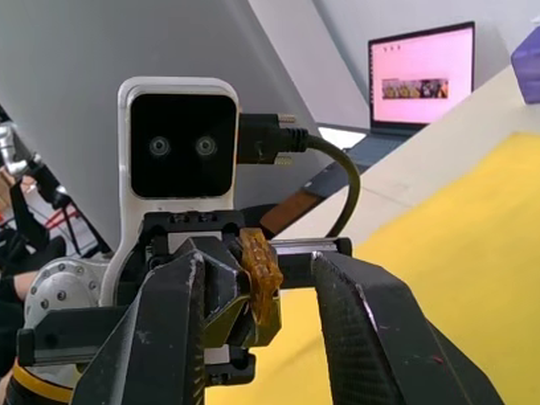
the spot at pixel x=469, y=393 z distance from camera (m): 0.065
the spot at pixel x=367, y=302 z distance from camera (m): 0.076
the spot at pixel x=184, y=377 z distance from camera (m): 0.063
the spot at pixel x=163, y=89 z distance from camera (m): 0.188
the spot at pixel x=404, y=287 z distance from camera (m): 0.080
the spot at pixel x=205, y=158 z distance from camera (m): 0.199
